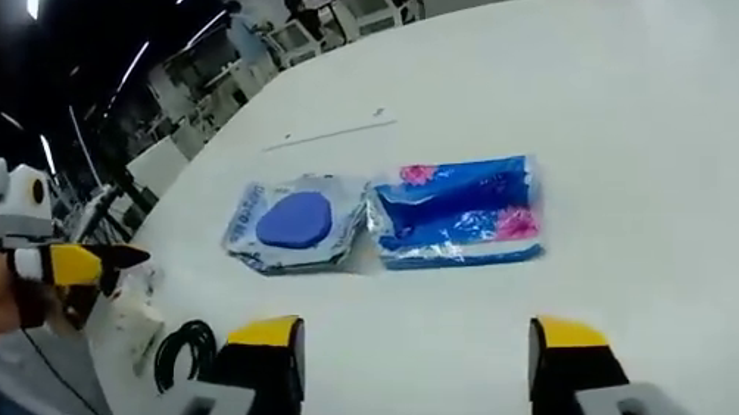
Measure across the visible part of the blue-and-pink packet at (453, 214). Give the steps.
True span ~ 14.3 cm
Endpoints: (366, 222), (542, 207)
Span in the image = sqrt((542 - 366)**2 + (222 - 207)**2) = 177 px
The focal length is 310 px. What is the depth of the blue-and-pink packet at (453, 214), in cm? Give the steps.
Depth = focal length * true span / span in the image = 310 * 14.3 / 177 = 25.0 cm
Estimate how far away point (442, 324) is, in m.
0.191
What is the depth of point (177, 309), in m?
0.298
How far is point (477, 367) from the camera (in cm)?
16.0
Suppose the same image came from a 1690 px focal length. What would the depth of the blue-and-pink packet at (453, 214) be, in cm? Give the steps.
Depth = focal length * true span / span in the image = 1690 * 14.3 / 177 = 136.5 cm
